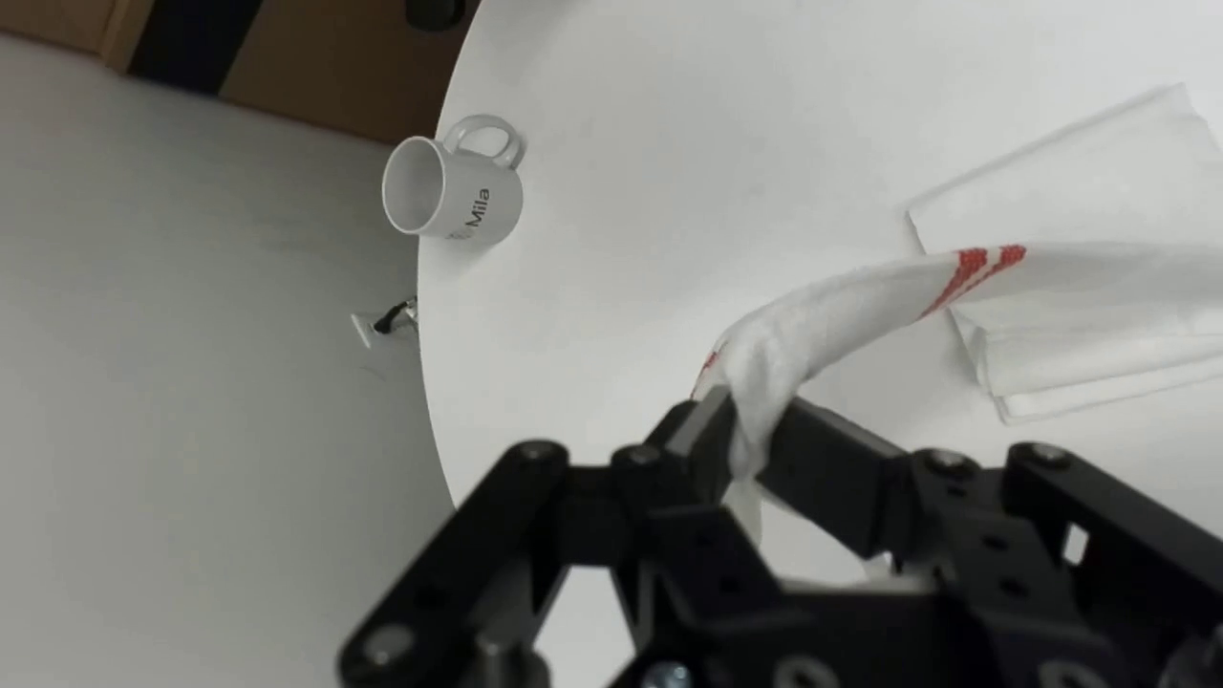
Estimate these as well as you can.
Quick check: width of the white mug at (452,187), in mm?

Probably around 117 millimetres.

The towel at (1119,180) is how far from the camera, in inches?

Depth: 15.7 inches.

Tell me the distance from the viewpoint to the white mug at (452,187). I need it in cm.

Roughly 58.3 centimetres from the viewpoint.

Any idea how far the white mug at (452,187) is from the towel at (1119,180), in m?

My estimate is 0.461 metres.

